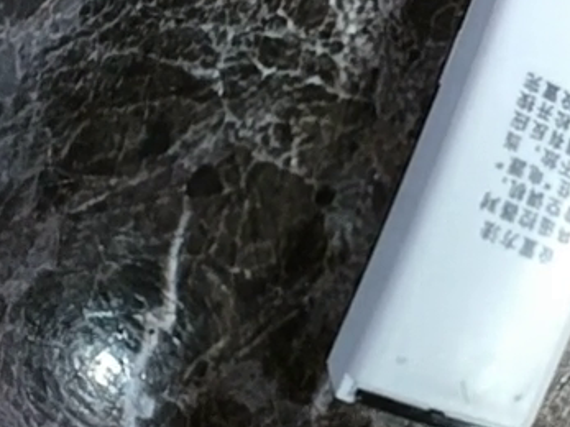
In this picture, how far from the camera is the point at (51, 165)? Use a full sentence.
The camera is separated from the point at (51, 165) by 9.6 cm.
Which one is more distant from the lens: the point at (434, 71) or the point at (544, 207)? Use a full sentence.
Between the point at (434, 71) and the point at (544, 207), the more distant from the lens is the point at (434, 71).
What's the range from the camera to the point at (324, 36)? Use a full sentence.
In camera coordinates, the point at (324, 36) has a depth of 9.5 cm.
